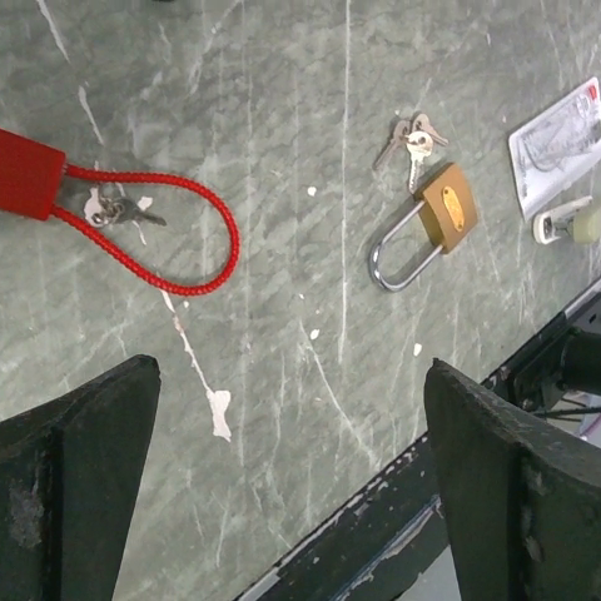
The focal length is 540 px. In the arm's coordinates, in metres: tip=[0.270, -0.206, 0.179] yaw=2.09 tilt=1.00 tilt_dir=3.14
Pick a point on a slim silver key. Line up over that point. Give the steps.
Slim silver key: pixel (418, 140)
Where the gripper would land: (103, 316)
Gap right in the picture ≈ 0.233 m
Gap up in the picture ≈ 0.123 m
Picture right, in the arm's axes = (cos(yaw), sin(yaw)) = (cos(2.09), sin(2.09)) = (-0.496, 0.868)
Picture up, in the arm's axes = (-sin(yaw), cos(yaw)) = (-0.868, -0.496)
Move = gap right × picture right + gap up × picture up = 0.233 × (-0.496, 0.868) + 0.123 × (-0.868, -0.496) = (-0.222, 0.141) m
Goal = tip + move = (0.270, -0.206) + (-0.222, 0.141) = (0.048, -0.065) m
Distance to move = √((-0.222)² + 0.141²) = 0.263 m
Already lined up (within 0.02 m)? 0.263 ≥ 0.02, so no
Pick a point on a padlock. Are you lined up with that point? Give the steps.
Padlock: pixel (445, 205)
Where the gripper would land: (103, 316)
Gap right in the picture ≈ 0.250 m
Gap up in the picture ≈ 0.074 m
Picture right, in the arm's axes = (cos(yaw), sin(yaw)) = (cos(2.09), sin(2.09)) = (-0.496, 0.868)
Picture up, in the arm's axes = (-sin(yaw), cos(yaw)) = (-0.868, -0.496)
Move = gap right × picture right + gap up × picture up = 0.250 × (-0.496, 0.868) + 0.074 × (-0.868, -0.496) = (-0.188, 0.180) m
Goal = tip + move = (0.270, -0.206) + (-0.188, 0.180) = (0.082, -0.026) m
Distance to move = √((-0.188)² + 0.180²) = 0.260 m
Lined up (within 0.02 m)? 0.260 ≥ 0.02, so no
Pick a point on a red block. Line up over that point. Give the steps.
Red block: pixel (24, 165)
Where the gripper would land: (103, 316)
Gap right in the picture ≈ -0.040 m
Gap up in the picture ≈ 0.070 m
Picture right, in the arm's axes = (cos(yaw), sin(yaw)) = (cos(2.09), sin(2.09)) = (-0.496, 0.868)
Picture up, in the arm's axes = (-sin(yaw), cos(yaw)) = (-0.868, -0.496)
Move = gap right × picture right + gap up × picture up = -0.040 × (-0.496, 0.868) + 0.070 × (-0.868, -0.496) = (-0.041, -0.069) m
Goal = tip + move = (0.270, -0.206) + (-0.041, -0.069) = (0.229, -0.275) m
Distance to move = √((-0.041)² + (-0.069)²) = 0.080 m
Already lined up (within 0.02 m)? 0.080 ≥ 0.02, so no
